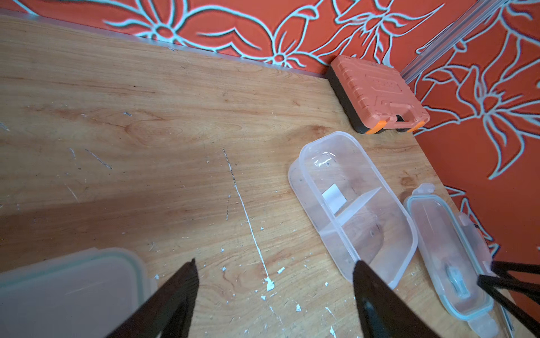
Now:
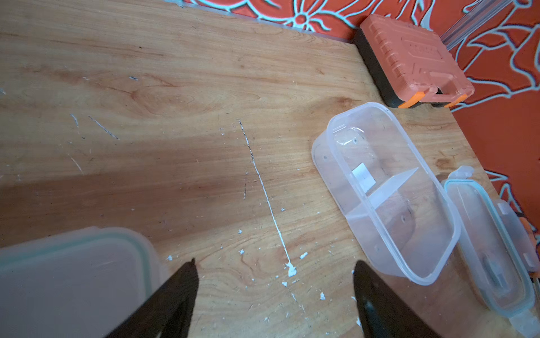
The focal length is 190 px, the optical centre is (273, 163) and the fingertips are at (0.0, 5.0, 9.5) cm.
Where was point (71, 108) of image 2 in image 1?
[69, 142]
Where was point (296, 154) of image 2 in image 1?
[274, 178]
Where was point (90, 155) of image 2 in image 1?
[85, 184]
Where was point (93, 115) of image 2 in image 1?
[90, 147]
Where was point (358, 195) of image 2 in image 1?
[326, 213]
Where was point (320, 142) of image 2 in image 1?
[296, 166]
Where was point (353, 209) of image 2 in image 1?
[326, 226]
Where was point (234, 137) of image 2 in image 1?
[218, 163]
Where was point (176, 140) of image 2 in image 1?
[165, 168]
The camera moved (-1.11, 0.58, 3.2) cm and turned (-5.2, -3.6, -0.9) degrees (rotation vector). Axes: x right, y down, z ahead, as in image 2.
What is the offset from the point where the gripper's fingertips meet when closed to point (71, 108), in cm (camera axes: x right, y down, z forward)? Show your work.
In image 1: (69, 142)
Lens distortion: small
With the camera's turn undone = (69, 142) rotated by (5.2, 3.6, 0.9) degrees = (91, 123)
Shift in x = 91 - 71 = 20 px
Pixels from centre = 91 - 273 = -182 px
Depth = (focal length × move right - pixels from centre × move ahead) / shift = (190 × (-1.11) - (-182) × 3.2) / 20 = (-210.9 - (-582.4)) / 20 = 371.5 / 20 = 18.6 cm
Right of the camera ≈ -19.9 cm
Down from the camera ≈ -5.0 cm
Offset = (right, down, depth) - fingertips = (-19.9, -5.0, 18.6) - (0.0, 5.0, 9.5) = (-19.9, -10.0, 9.1) cm
Between the fingers? no
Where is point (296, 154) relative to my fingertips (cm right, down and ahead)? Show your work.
In image 1: (274, 178)
Lens distortion: small
With the camera's turn undone = (274, 178) rotated by (5.2, 3.6, 0.9) degrees = (286, 161)
Shift in x = 286 - 296 = -10 px
Pixels from centre = 286 - 273 = 13 px
Depth = (focal length × move right - pixels from centre × move ahead) / shift = (190 × (-1.11) - 13 × 3.2) / (-10) = (-210.9 - 41.6) / (-10) = -252.5 / (-10) = 25.2 cm
Right of the camera = (x - centre x) × depth / focal length = (296 - 273) × 25.2 / 190 = 3.1 cm
Down from the camera = (y - centre y) × depth / focal length = (154 - 163) × 25.2 / 190 = -1.2 cm
Offset = (right, down, depth) - fingertips = (3.1, -1.2, 25.2) - (0.0, 5.0, 9.5) = (3.1, -6.2, 15.7) cm
Between the fingers? no
